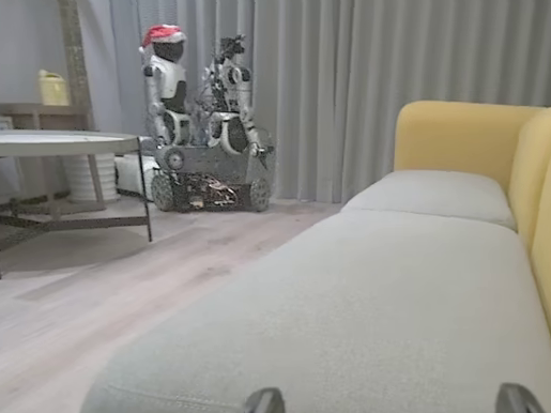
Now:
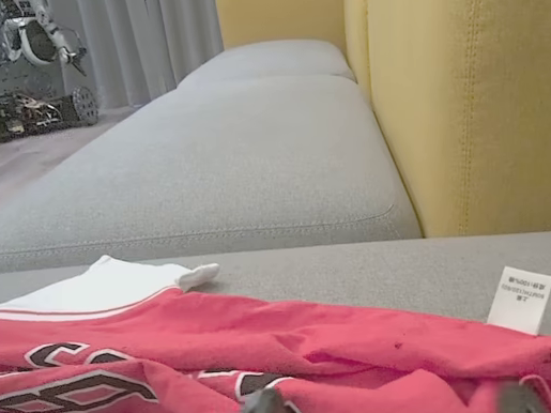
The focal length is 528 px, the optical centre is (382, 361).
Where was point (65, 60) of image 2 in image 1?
[254, 154]
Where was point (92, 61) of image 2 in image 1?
[276, 156]
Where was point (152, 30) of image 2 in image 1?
[333, 139]
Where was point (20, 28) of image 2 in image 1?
[224, 121]
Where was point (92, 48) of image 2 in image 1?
[279, 145]
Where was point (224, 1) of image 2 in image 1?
[404, 128]
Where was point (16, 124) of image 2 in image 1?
[197, 200]
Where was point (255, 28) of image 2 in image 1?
[426, 155]
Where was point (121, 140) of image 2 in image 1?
[282, 273]
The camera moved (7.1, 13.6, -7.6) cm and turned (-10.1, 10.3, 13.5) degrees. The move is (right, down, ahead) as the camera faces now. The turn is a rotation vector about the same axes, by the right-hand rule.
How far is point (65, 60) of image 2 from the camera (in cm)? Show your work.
Same point in image 1: (254, 154)
Lens distortion: too large to triangulate
Depth ≈ 282.4 cm
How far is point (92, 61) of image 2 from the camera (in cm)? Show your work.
Same point in image 1: (276, 156)
Lens distortion: too large to triangulate
Depth ≈ 319.2 cm
